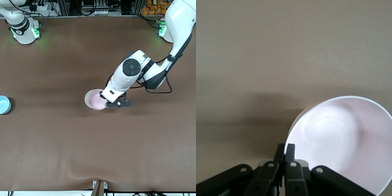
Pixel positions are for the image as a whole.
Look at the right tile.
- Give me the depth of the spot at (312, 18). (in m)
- 0.258m.
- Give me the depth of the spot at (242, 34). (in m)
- 0.244m.
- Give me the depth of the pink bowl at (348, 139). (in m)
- 0.199m.
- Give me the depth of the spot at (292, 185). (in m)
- 0.090m.
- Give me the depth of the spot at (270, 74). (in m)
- 0.261m.
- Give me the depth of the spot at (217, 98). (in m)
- 0.252m.
